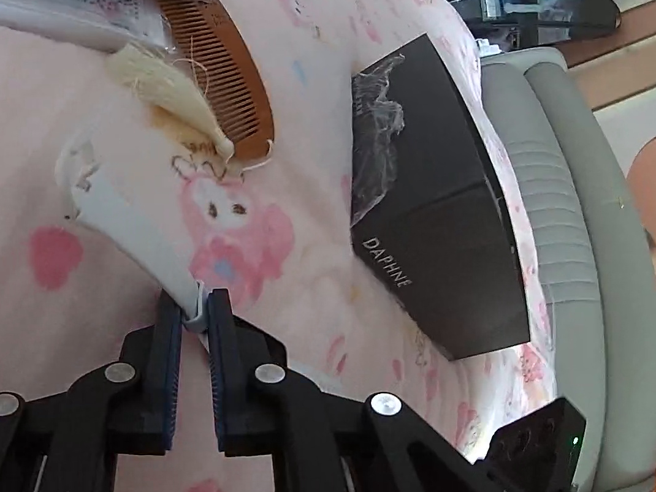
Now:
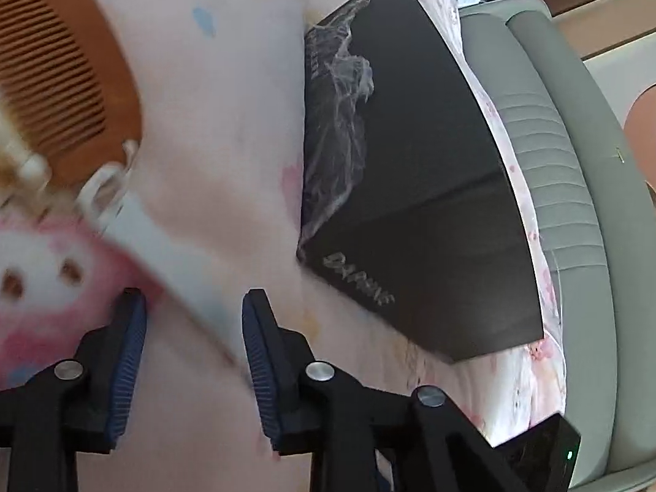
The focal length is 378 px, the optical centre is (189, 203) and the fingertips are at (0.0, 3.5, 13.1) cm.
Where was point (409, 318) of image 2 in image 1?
[419, 307]
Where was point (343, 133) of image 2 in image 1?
[380, 156]
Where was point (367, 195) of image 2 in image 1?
[397, 199]
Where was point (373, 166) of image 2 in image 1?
[402, 180]
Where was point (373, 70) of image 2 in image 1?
[404, 113]
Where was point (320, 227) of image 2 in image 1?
[364, 216]
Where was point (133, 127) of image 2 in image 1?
[270, 132]
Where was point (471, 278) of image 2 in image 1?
[468, 276]
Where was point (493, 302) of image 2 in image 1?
[486, 300]
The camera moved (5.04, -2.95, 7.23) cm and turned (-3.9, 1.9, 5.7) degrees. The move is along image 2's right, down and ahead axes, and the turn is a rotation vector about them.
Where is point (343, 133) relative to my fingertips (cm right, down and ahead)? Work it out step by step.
Same point in image 1: (380, 156)
Lens distortion: too large to triangulate
Depth by eye ≈ 19.7 cm
Right of the camera ≈ 8.6 cm
Down from the camera ≈ -3.9 cm
Offset = (right, down, depth) − fingertips = (8.6, -3.9, 19.7) − (0.0, 3.5, 13.1) = (8.6, -7.4, 6.6) cm
Is that point where the fingertips would close? no
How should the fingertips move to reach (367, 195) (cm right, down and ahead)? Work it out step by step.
Same point in image 1: (397, 199)
Lens distortion: too large to triangulate
Depth by eye ≈ 16.4 cm
Right of the camera ≈ 8.4 cm
Down from the camera ≈ -0.4 cm
Offset = (right, down, depth) − fingertips = (8.4, -0.4, 16.4) − (0.0, 3.5, 13.1) = (8.4, -3.9, 3.3) cm
Is that point where the fingertips would close? no
